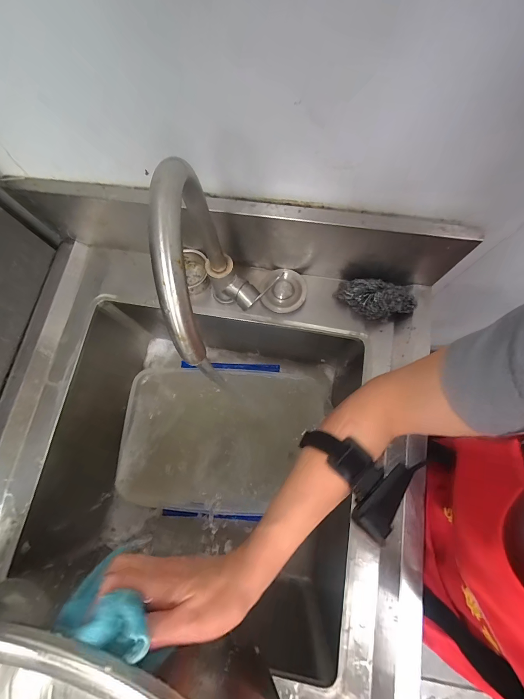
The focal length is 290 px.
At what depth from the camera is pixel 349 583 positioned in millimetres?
429

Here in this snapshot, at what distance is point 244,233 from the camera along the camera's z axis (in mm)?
463

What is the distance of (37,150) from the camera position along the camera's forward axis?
40.4cm

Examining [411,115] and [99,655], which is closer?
[99,655]

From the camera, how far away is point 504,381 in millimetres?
196

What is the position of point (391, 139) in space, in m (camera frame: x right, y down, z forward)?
(0.151, -0.246, 0.344)

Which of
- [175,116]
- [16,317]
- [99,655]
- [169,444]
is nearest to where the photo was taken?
[99,655]

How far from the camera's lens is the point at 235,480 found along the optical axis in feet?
1.99

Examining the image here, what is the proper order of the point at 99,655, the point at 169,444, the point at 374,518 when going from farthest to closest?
the point at 169,444 → the point at 374,518 → the point at 99,655

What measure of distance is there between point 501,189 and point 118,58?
0.48m

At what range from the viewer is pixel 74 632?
7.90 inches

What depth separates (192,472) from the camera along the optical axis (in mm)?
599

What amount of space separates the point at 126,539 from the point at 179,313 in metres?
0.72

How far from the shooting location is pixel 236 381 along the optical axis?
0.65 m

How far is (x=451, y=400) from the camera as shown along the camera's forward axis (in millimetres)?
230

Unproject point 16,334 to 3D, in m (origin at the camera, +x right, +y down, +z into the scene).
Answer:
(-0.438, -0.026, 0.523)

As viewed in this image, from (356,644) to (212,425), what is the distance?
0.41 meters

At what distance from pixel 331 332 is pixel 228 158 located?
1.033 ft

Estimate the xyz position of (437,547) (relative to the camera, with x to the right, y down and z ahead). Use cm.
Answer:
(23.8, 26.8, 39.7)

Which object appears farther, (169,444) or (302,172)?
(169,444)

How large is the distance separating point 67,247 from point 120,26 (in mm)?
387

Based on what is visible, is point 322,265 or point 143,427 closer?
point 322,265

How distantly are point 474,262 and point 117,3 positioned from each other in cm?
56.1
